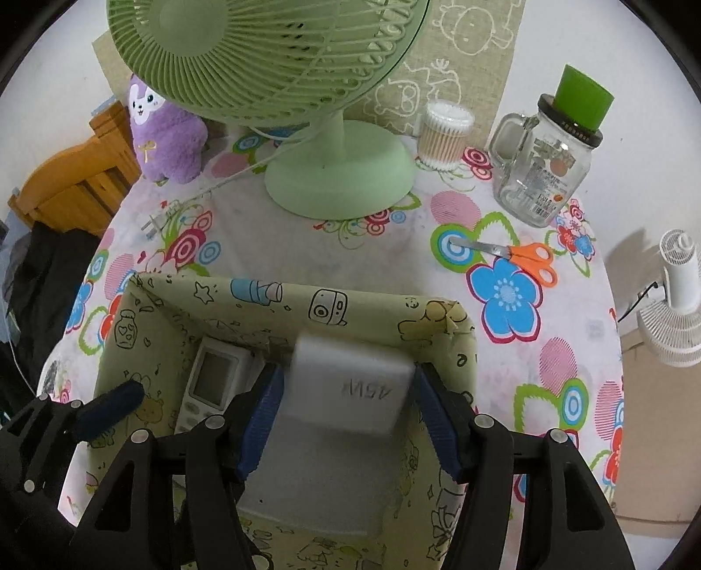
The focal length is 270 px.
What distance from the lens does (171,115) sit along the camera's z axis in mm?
220

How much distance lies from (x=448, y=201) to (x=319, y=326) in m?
0.219

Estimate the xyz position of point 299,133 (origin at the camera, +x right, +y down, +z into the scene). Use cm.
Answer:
(-6.1, -20.9, 28.9)

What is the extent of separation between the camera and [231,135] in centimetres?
34.1

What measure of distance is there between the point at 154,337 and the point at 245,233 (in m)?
0.147

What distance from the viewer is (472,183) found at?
28.0 cm

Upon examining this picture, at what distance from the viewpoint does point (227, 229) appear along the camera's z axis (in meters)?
0.261

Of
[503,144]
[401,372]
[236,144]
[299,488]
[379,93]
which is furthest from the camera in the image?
[236,144]

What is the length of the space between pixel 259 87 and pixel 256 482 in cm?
25.7

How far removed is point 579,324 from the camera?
204mm

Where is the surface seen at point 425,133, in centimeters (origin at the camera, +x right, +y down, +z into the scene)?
(8.9, -19.1, 26.0)

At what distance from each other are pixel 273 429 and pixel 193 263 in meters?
0.184

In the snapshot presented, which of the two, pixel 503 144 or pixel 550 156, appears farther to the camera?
pixel 503 144

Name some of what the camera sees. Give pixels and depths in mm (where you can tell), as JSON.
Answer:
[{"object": "glass mug jar", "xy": [543, 171]}, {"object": "green desk fan", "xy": [338, 176], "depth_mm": 257}, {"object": "cotton swab tub", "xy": [445, 134], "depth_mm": 241}, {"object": "white charger block", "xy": [351, 390], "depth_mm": 106}, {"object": "white fan", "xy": [679, 303]}]

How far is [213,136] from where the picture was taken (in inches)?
13.50

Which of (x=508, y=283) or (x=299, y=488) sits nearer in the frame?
(x=299, y=488)

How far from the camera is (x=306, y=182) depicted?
0.848 feet

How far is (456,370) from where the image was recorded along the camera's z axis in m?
0.106
